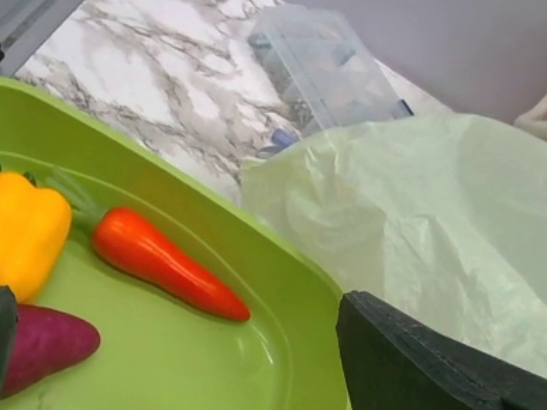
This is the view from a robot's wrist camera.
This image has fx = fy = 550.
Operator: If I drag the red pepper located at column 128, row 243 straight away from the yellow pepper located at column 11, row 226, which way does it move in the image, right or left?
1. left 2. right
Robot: 2
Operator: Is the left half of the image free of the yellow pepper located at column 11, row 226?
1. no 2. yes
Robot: 1
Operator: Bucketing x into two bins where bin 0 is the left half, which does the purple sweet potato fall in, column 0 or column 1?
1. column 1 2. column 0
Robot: 2
